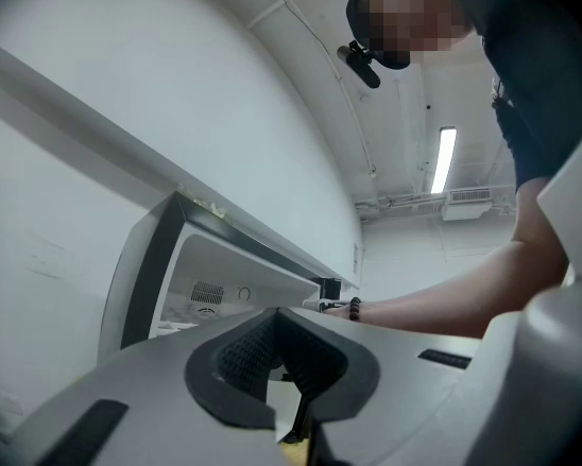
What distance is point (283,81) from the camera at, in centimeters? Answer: ~120.4 cm.
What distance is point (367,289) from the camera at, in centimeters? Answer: ~296.4 cm.
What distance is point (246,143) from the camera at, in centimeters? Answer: ~77.2 cm.
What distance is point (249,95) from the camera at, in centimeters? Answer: ~80.3 cm.
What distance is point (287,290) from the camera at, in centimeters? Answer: ~43.1 cm.
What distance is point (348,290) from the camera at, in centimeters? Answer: ~257.5 cm.
